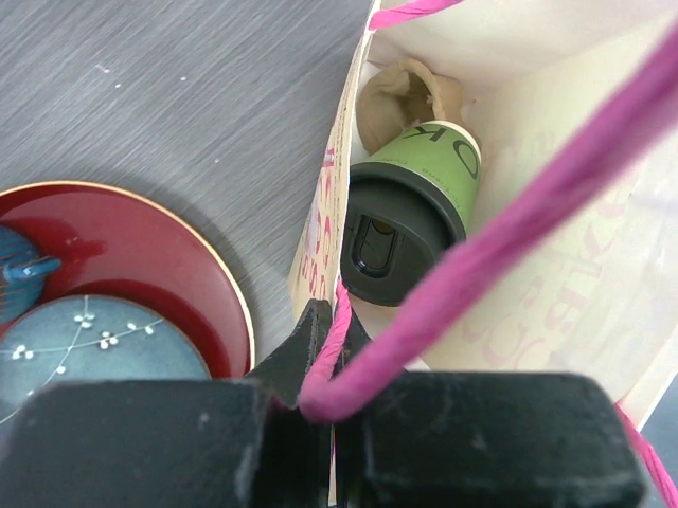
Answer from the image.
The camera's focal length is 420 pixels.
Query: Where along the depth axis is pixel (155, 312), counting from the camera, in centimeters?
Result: 36
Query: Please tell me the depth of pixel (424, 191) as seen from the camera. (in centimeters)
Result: 20
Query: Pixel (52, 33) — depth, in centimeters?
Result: 34
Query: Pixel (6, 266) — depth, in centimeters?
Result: 32
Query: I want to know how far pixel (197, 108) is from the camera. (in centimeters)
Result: 36
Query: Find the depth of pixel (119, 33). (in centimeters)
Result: 34
